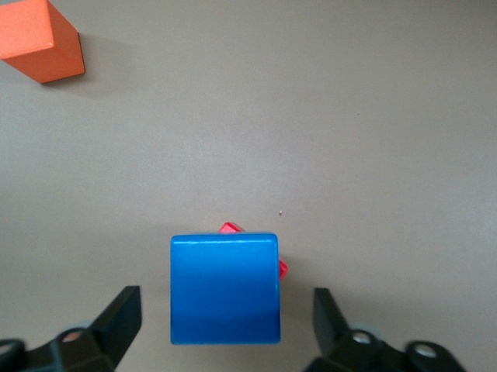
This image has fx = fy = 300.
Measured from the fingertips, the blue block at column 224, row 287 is 38 millimetres away.
